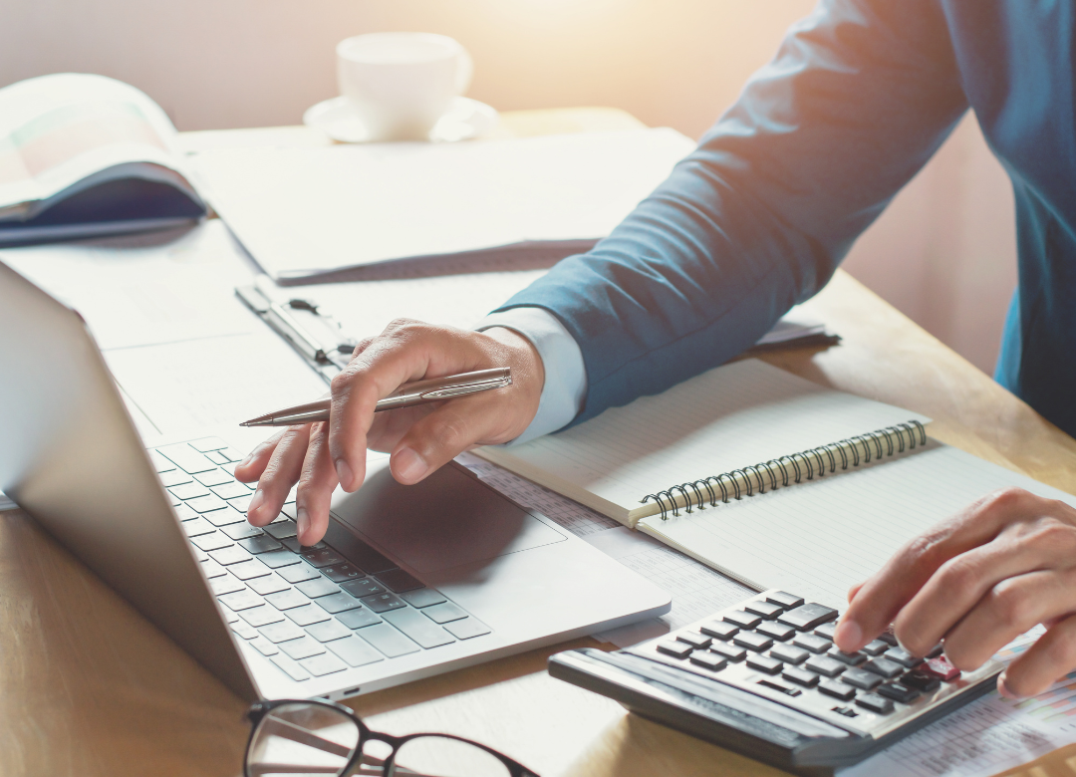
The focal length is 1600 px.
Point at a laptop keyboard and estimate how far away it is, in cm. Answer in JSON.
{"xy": [301, 580], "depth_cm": 62.6}
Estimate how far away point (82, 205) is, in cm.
104.5
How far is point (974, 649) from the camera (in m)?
0.571
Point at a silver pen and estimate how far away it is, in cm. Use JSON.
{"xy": [395, 397], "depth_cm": 69.2}
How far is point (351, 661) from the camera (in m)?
0.581
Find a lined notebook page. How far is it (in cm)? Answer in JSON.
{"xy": [694, 433], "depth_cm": 78.2}
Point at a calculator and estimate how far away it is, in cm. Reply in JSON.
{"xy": [778, 683], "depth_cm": 56.2}
